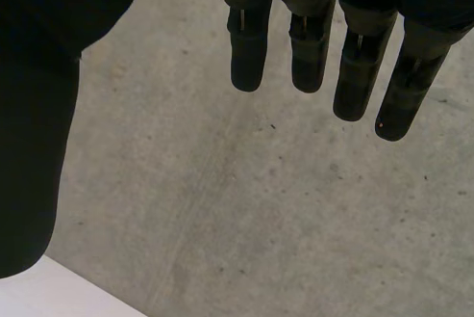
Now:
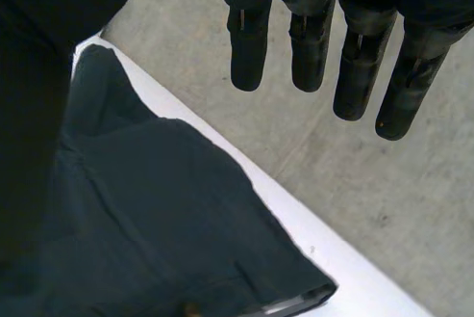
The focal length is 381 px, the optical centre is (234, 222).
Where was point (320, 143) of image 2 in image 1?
[184, 274]
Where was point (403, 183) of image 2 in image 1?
[266, 300]
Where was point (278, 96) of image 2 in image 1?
[135, 236]
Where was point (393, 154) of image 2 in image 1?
[251, 275]
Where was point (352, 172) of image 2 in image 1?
[219, 297]
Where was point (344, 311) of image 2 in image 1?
out of view
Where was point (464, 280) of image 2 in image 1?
out of view
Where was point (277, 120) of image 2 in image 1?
[139, 259]
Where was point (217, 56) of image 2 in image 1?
[69, 204]
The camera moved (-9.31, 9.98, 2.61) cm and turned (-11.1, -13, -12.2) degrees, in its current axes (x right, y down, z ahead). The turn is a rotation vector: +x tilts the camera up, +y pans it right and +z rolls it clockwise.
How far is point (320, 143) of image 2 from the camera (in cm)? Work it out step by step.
In image 1: (184, 274)
Lens distortion: small
With the camera's turn undone = (184, 274) rotated by (11.1, 13, 12.2) degrees = (269, 198)
Disparity in y = 198 - 143 = 55 px
Pixels from centre = 198 - 222 = -24 px
Depth = (focal length · move down - pixels from centre · move ahead) / disparity = (381 · 9.98 - (-24) · 2.61) / 55 = (3802.38 - (-62.64)) / 55 = 3865.02 / 55 = 70.3 cm
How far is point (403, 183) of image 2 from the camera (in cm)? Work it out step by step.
In image 1: (266, 300)
Lens distortion: small
With the camera's turn undone = (266, 300) rotated by (11.1, 13, 12.2) degrees = (344, 241)
Disparity in x = 344 - 403 = -59 px
Pixels from centre = 344 - 234 = 110 px
Depth = (focal length · move right - pixels from centre · move ahead) / disparity = (381 · (-9.31) - 110 · 2.61) / (-59) = (-3547.11 - 287.1) / (-59) = -3834.21 / (-59) = 65.0 cm
